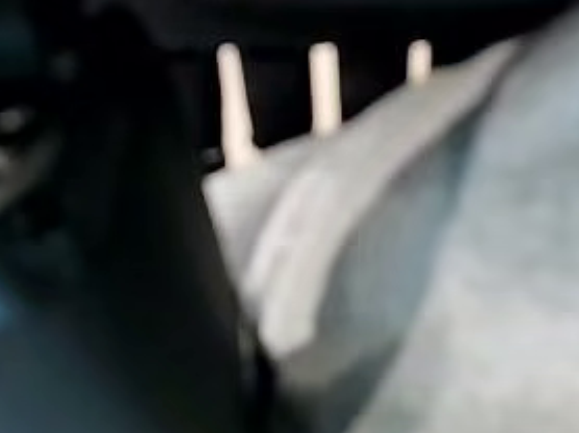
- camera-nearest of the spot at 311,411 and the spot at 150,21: spot at 150,21
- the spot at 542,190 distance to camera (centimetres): 9.0
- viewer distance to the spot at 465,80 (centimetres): 9.3
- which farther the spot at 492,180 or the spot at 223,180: spot at 223,180
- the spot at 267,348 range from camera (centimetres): 11.0
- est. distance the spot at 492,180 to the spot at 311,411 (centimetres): 4.8
